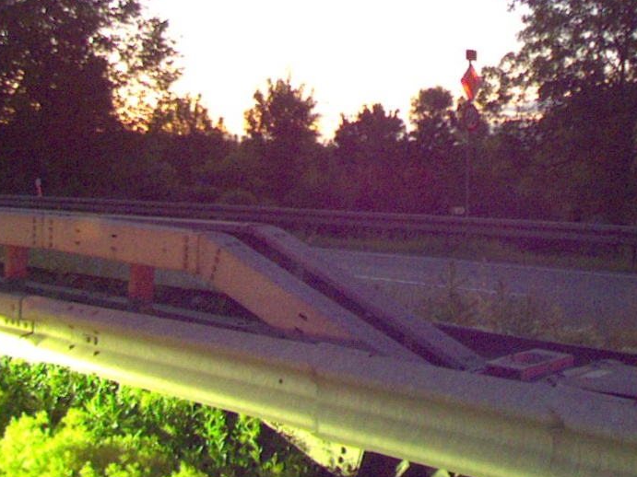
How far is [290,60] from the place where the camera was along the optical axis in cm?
4327

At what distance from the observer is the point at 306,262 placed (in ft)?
54.6

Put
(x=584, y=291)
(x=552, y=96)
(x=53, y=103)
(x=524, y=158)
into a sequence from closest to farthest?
(x=584, y=291) → (x=552, y=96) → (x=53, y=103) → (x=524, y=158)

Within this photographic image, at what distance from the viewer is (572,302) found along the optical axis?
36.6ft

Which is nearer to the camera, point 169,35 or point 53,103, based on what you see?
point 53,103

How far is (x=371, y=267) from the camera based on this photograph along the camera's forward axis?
15.8 meters

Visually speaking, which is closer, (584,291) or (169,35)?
(584,291)

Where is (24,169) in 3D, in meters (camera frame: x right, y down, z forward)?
(-11.05, -2.56, 35.14)

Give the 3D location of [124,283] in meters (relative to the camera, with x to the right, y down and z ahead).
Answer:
(-1.64, 0.35, 7.99)

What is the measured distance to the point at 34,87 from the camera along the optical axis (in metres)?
32.4

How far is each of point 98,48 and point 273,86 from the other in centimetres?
835

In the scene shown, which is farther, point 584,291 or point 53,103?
point 53,103

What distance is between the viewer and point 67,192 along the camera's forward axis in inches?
1333

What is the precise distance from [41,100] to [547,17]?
1907 centimetres

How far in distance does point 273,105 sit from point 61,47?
9.58 meters

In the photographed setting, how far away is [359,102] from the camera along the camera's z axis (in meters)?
78.1

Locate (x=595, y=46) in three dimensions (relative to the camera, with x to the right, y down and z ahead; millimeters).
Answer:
(11099, -7435, 35645)

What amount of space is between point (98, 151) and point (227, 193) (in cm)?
2410

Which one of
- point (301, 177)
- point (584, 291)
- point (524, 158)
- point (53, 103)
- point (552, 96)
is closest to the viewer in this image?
point (584, 291)

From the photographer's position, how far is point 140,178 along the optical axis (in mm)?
39331

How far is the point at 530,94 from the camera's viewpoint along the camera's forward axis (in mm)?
34452

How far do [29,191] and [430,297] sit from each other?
2567cm

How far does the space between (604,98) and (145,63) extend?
17.1 meters
